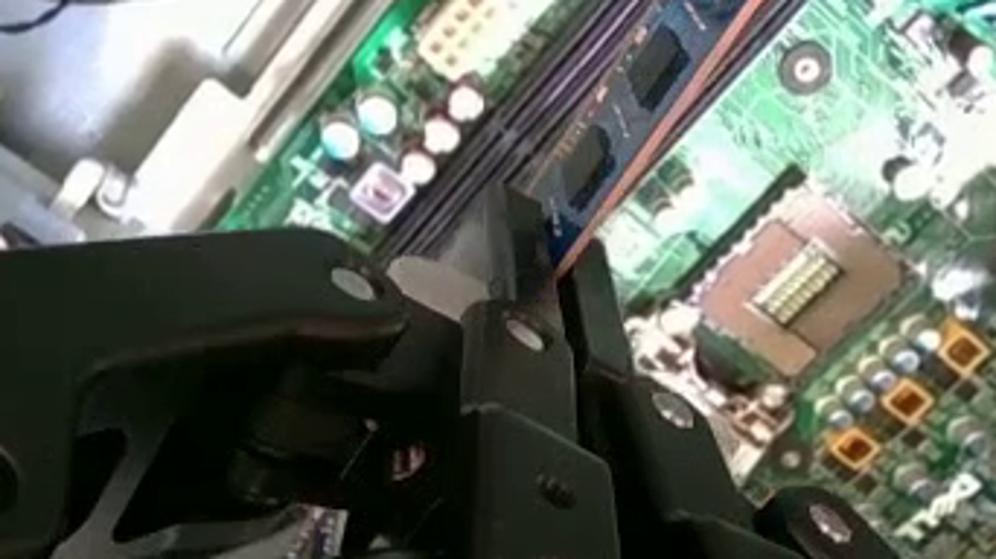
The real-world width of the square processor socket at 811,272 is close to 3.9 cm.
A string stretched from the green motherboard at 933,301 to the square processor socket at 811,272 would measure 3.4 cm.
